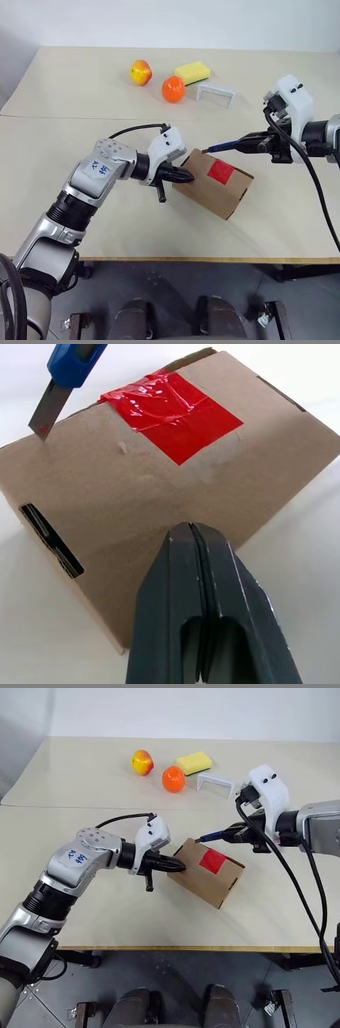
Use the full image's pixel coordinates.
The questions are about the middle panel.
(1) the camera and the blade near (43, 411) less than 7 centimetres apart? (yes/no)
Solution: No
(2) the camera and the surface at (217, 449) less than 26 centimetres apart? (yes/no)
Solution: Yes
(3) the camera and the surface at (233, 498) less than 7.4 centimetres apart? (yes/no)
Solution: No
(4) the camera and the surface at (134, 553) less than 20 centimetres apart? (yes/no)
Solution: Yes
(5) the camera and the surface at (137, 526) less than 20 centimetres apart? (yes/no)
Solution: Yes
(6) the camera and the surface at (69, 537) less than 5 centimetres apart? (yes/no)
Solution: No
